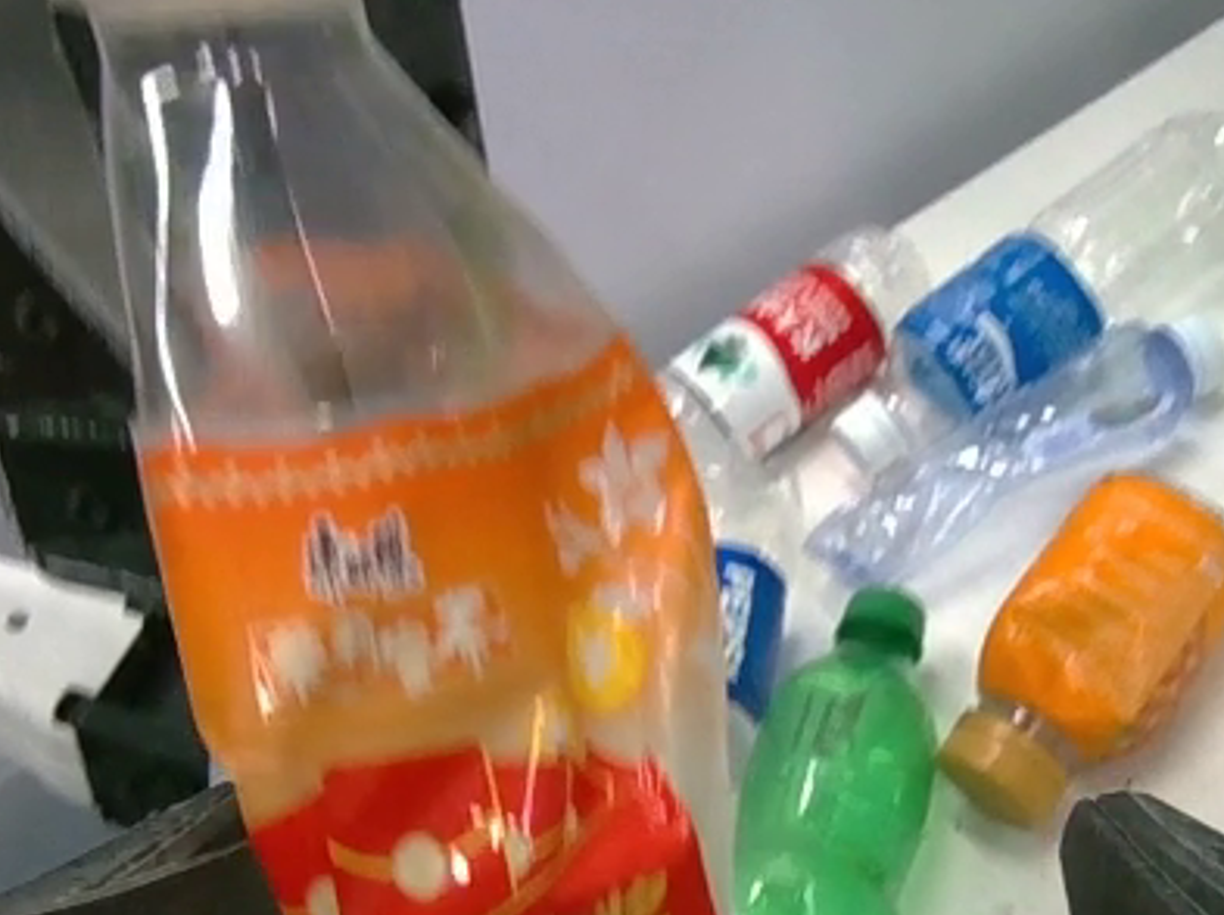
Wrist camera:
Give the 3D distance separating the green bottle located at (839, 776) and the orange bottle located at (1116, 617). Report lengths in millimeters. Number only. 100
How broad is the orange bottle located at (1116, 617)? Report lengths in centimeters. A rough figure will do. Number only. 6
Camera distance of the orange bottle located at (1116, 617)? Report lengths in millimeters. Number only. 425
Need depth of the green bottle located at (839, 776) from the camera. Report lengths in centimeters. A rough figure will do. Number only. 43
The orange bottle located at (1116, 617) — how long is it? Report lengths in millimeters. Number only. 120
